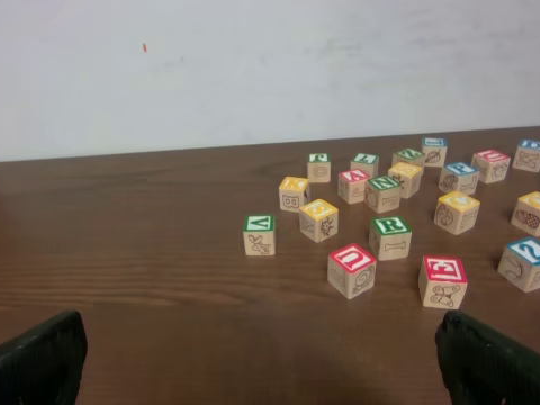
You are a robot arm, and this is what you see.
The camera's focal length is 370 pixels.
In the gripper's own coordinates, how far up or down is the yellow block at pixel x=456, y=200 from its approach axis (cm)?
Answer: Down by 9.0 cm.
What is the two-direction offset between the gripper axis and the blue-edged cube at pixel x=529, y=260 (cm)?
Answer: Right by 21.9 cm / down by 9.8 cm.
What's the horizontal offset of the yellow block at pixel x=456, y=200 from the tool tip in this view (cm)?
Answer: Right by 20.3 cm.
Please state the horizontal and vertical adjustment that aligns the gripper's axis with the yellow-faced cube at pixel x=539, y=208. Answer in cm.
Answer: Right by 27.2 cm / down by 8.7 cm.
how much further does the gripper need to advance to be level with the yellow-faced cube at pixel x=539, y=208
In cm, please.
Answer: 24.2 cm.
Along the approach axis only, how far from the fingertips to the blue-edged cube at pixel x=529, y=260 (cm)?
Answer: 17.2 cm.
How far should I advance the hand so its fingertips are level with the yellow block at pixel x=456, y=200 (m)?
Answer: 0.265 m.
